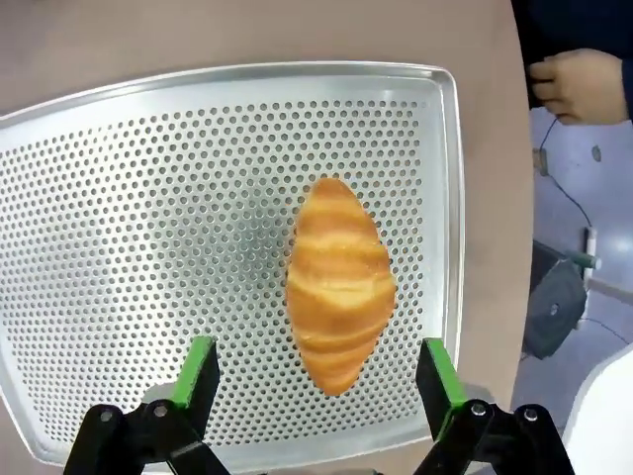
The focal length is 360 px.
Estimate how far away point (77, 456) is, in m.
0.072
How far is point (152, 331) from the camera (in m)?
0.234
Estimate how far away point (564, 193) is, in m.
1.300
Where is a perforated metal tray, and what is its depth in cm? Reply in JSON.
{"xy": [152, 193], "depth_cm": 22.0}
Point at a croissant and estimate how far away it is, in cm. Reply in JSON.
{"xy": [339, 287], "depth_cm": 20.1}
